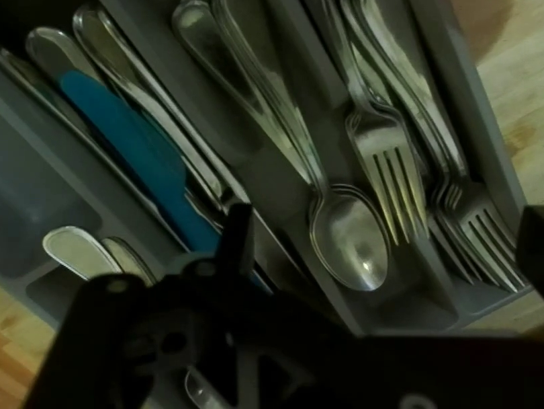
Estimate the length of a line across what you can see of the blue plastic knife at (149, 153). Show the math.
Real span ≈ 2.3 cm
Edges: (129, 169), (166, 140)
Span in the image = √((166 - 129)² + (169 - 140)²) = 47 px
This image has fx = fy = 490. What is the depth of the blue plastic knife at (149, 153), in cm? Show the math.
Distance from the camera = focal length × real span / span in the image = 490 × 2.3 / 47 = 24.0 cm
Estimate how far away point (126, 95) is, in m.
0.234
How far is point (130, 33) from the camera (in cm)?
20.0
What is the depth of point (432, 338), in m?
0.095
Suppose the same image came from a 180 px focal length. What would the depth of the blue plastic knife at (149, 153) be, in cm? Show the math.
Distance from the camera = focal length × real span / span in the image = 180 × 2.3 / 47 = 8.8 cm
